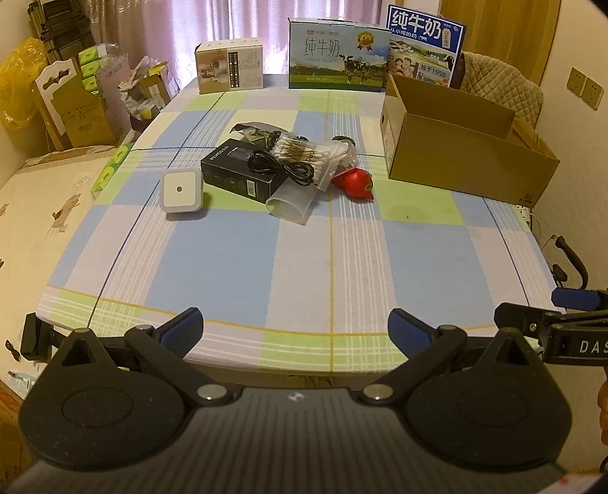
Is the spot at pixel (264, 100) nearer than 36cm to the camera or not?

No.

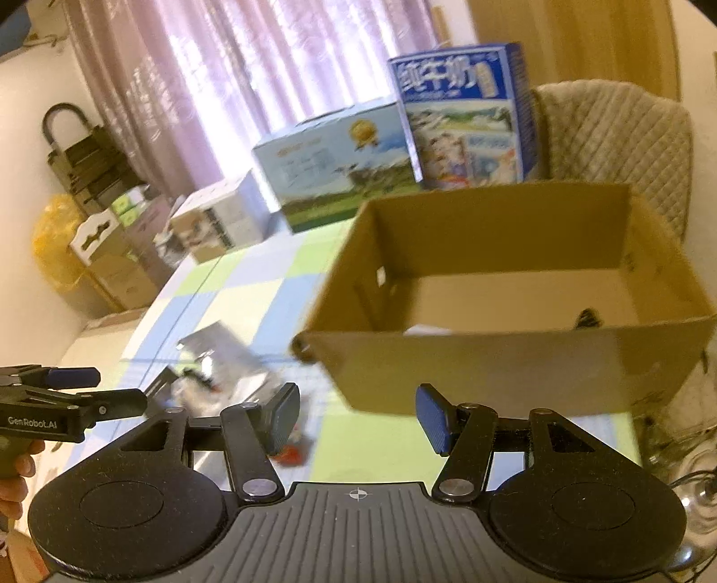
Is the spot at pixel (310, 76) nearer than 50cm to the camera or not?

No.

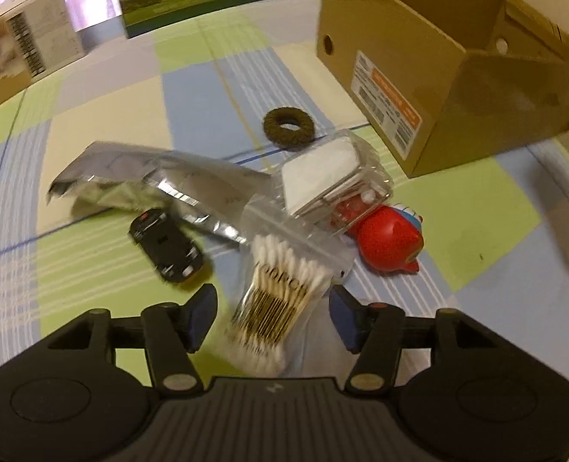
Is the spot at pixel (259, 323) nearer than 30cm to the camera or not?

Yes.

